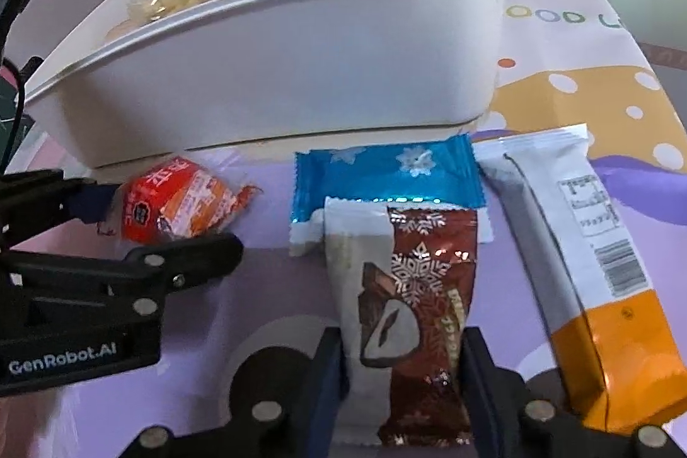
- Hey, how wide's the brown packet located at (401, 269)?
- 3.7 cm.
- Camera-wise, the blue packet located at (436, 175) or the brown packet located at (401, 269), which is closer?
- The brown packet.
- how far away is the long packet located at (625, 374) from the camera in this shot
- 9.6 cm.
